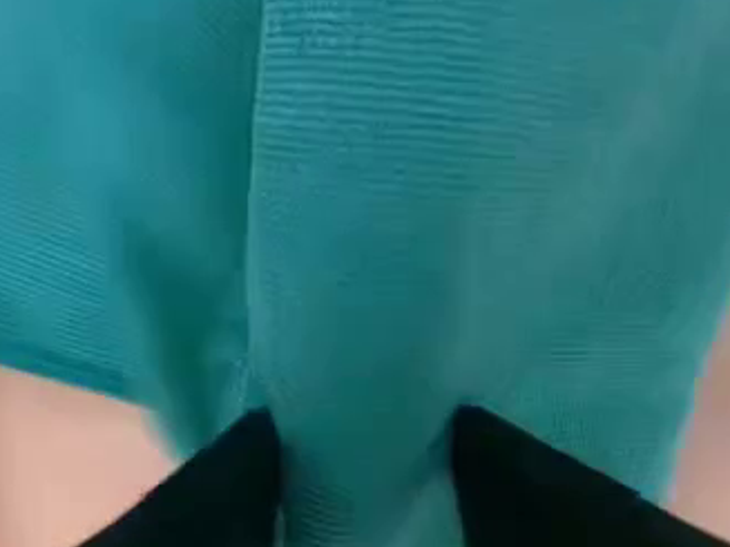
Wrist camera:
viewer distance to the towel at (356, 416): 10.2 cm.
viewer distance to the point at (693, 63): 11.2 cm.
viewer distance to the point at (565, 146): 10.7 cm.
